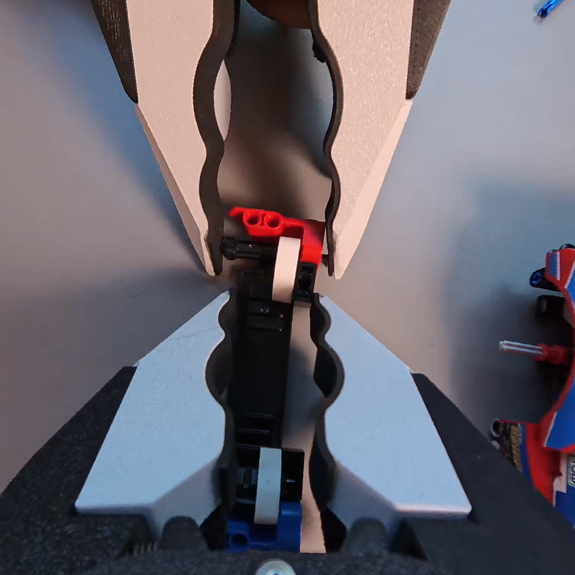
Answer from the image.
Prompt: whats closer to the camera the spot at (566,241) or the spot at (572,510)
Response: the spot at (572,510)

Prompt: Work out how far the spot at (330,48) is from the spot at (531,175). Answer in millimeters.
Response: 130 mm

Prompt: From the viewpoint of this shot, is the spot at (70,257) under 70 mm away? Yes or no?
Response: no

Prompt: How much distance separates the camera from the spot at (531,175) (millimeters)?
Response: 185 mm

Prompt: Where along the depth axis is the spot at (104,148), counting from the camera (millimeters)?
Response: 169 mm

